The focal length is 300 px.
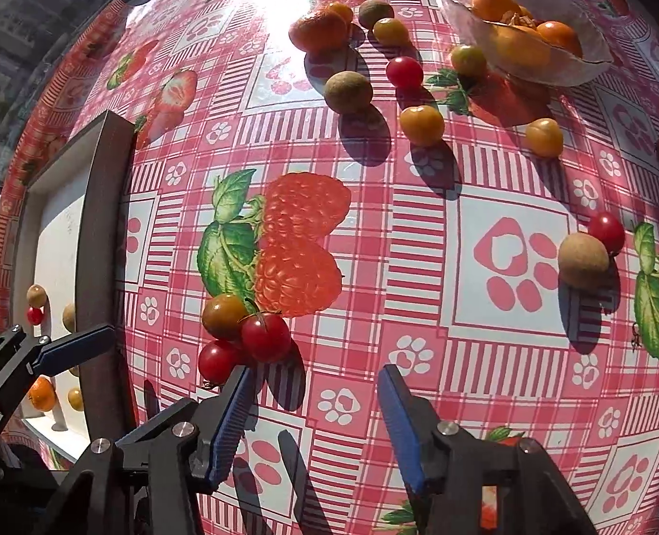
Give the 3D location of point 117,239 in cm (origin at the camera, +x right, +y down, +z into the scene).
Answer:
(-16.0, -2.6, 18.2)

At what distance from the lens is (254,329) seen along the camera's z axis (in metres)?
0.123

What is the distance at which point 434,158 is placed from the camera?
13.6 cm

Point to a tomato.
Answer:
[606, 228]

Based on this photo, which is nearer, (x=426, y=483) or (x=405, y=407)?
(x=426, y=483)

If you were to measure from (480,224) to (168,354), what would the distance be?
186 mm

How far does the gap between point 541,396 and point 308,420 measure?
116 millimetres

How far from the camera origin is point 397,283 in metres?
0.130

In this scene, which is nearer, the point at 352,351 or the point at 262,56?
the point at 352,351

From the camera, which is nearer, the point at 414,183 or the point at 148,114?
the point at 414,183

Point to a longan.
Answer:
(582,262)

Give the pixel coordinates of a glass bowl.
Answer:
(556, 75)

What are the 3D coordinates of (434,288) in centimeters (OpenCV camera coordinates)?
(4.7, 0.9, 12.5)

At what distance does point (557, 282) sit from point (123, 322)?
0.865 feet

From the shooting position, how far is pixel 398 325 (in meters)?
0.126

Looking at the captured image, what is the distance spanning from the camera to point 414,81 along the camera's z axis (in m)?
0.135

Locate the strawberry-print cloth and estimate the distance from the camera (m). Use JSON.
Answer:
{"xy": [489, 364], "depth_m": 0.114}

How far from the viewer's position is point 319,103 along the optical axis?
15.8 cm

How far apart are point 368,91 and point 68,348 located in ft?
0.695

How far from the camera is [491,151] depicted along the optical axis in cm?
13.0

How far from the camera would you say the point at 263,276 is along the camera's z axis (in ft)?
0.480
